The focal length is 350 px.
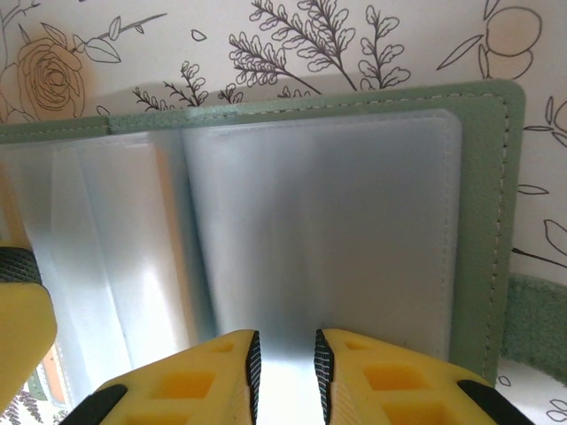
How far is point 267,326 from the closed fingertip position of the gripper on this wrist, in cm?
0.8

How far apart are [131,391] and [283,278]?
0.04 metres

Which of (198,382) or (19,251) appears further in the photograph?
(19,251)

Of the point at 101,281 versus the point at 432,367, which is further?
the point at 101,281

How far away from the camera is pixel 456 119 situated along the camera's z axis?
0.07 meters

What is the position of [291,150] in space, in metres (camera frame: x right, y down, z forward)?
(0.001, -0.014, 0.076)

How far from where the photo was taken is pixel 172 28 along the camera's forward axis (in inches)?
3.42

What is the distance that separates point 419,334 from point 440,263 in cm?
1.9

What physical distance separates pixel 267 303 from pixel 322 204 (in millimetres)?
31

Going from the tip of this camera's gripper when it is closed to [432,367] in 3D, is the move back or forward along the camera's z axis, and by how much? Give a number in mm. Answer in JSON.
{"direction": "back", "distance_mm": 26}

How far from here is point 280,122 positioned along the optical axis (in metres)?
0.08

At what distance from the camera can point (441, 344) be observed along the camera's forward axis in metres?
0.08

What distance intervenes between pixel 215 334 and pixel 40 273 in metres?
0.06

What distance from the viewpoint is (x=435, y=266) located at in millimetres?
76

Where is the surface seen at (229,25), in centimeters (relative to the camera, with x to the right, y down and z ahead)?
(-1.4, -4.5, 8.2)

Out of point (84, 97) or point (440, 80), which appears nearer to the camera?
point (440, 80)

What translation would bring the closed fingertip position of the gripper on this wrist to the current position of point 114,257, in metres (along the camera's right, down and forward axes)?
(-0.049, -0.023, 0.003)

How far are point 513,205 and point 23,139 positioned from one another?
5.32 inches

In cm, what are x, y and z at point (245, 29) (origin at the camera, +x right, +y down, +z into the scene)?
(-1.0, -4.3, 8.1)

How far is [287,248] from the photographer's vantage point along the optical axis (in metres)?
0.08

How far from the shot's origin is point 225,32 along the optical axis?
3.27 inches

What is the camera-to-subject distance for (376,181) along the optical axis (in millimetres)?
74

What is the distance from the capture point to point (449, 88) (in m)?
0.07

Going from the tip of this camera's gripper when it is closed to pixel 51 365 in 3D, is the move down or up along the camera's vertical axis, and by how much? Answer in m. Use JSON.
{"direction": "down", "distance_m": 0.022}

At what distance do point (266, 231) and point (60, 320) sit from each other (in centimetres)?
8.2
